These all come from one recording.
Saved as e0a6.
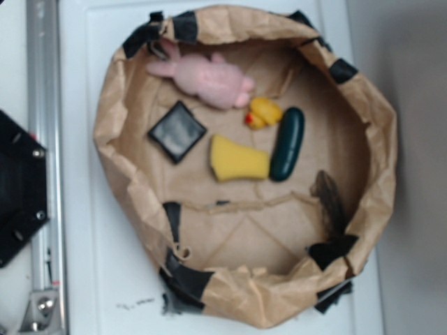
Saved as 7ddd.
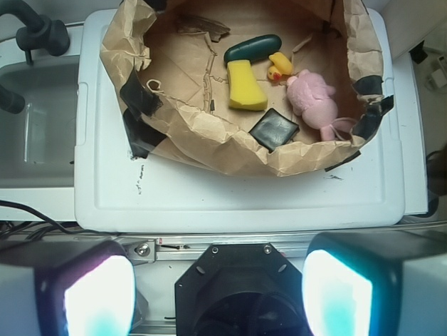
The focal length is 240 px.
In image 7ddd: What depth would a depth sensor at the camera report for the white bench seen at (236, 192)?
about 275 mm
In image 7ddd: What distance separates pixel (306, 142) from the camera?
about 286 mm
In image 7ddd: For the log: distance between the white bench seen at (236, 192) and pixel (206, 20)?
about 223 mm
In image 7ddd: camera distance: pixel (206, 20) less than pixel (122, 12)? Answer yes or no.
no
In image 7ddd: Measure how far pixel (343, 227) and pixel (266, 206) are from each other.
about 93 mm
